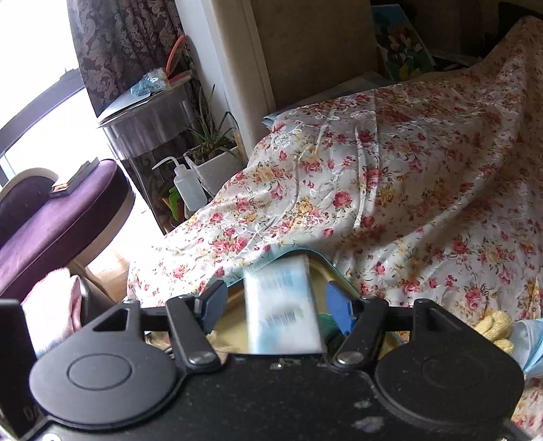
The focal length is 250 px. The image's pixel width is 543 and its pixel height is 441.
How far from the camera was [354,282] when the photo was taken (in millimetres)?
301

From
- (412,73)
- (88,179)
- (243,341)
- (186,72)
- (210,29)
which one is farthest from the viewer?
(88,179)

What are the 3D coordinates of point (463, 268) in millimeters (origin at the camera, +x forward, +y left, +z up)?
(259, -240, -59)

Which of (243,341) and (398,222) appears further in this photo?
(398,222)

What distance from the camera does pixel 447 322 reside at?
6.7 cm

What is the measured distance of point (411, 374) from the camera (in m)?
0.045

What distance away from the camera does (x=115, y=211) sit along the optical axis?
73.3 cm

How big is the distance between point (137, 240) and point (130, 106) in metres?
0.784

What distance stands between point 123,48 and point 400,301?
3.616 ft

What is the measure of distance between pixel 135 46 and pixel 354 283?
1029 mm

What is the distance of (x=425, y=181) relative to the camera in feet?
0.973

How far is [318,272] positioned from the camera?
1.052ft

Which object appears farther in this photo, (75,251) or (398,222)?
(75,251)

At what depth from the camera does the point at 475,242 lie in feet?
0.887

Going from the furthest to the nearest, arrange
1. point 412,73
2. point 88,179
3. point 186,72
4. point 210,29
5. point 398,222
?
point 88,179 → point 186,72 → point 412,73 → point 210,29 → point 398,222

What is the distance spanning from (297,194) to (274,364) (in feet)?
1.108

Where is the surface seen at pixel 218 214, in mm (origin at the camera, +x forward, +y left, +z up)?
(446, 107, 15)

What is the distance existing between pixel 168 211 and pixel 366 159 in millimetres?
881

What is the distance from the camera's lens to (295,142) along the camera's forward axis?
0.366 metres

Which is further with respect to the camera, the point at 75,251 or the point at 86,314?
the point at 75,251

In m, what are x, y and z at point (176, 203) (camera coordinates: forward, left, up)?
(0.826, 0.351, 0.068)

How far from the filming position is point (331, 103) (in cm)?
40.2

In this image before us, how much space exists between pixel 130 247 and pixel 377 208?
123.4 cm
